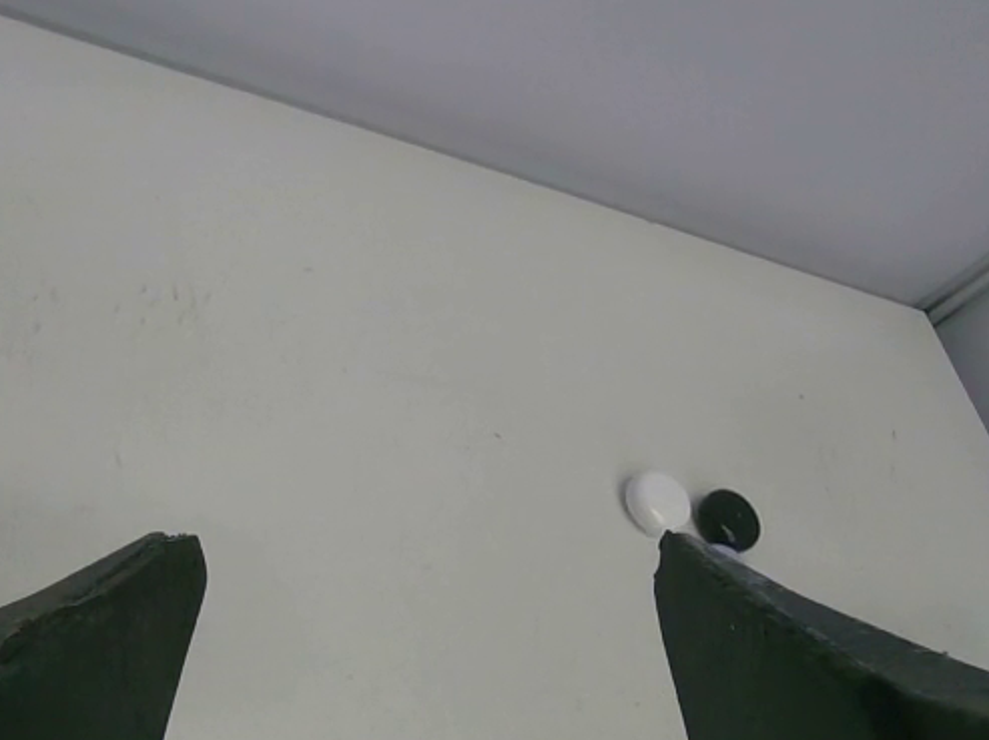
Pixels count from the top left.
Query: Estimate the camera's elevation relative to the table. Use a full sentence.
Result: The camera is 39.4 cm above the table.
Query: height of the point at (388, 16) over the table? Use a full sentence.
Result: The point at (388, 16) is 8.4 cm above the table.
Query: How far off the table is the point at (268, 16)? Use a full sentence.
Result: Measured up from the table, the point at (268, 16) is at 5.1 cm.
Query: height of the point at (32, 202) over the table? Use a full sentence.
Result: Measured up from the table, the point at (32, 202) is at 0.0 cm.
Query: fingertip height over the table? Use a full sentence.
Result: The fingertips are 26.9 cm off the table.
